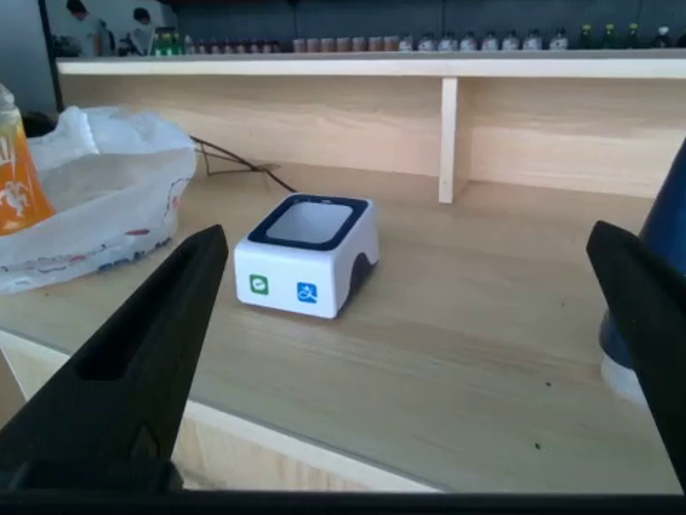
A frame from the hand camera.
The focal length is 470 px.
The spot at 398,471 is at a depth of 236mm.
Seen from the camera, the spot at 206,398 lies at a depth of 297mm.
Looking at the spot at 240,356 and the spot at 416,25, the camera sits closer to the spot at 240,356.
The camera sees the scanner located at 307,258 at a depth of 369mm.
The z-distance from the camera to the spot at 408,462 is 239mm.
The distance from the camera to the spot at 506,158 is 579mm.
